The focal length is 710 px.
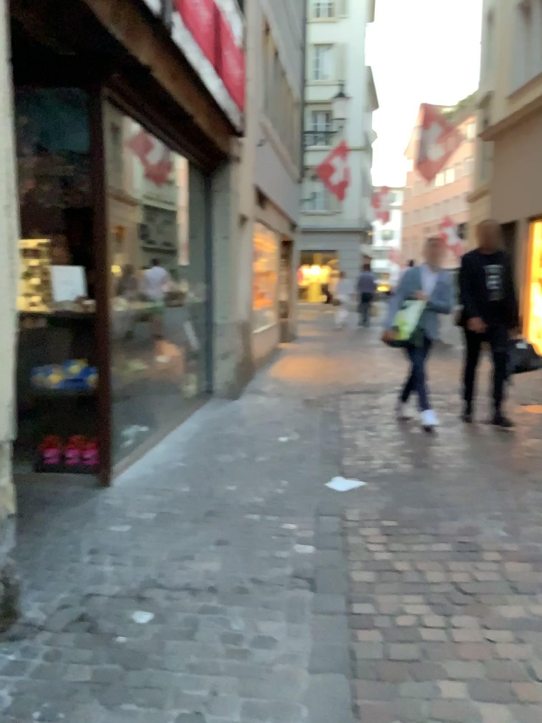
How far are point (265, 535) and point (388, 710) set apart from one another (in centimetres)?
149

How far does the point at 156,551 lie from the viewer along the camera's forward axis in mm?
3228

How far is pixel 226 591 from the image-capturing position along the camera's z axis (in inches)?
111

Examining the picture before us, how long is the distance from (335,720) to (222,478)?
2495mm

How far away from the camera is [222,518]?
146 inches

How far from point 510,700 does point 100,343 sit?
3.29 meters

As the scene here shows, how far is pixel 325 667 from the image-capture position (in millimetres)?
2299

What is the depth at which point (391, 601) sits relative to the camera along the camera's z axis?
2.77 metres

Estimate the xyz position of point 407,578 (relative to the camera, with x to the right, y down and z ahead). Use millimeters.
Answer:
(576, 912, 2978)

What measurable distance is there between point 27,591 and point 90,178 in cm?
248

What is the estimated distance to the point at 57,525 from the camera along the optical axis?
139 inches

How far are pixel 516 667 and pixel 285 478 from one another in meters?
2.36

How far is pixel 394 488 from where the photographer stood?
4290 mm

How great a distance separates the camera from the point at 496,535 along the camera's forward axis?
11.3ft

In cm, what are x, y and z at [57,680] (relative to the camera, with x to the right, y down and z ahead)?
(-65, 97, 214)

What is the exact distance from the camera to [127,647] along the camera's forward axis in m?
2.36

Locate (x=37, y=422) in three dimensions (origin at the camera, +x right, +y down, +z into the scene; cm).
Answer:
(-155, 41, 470)
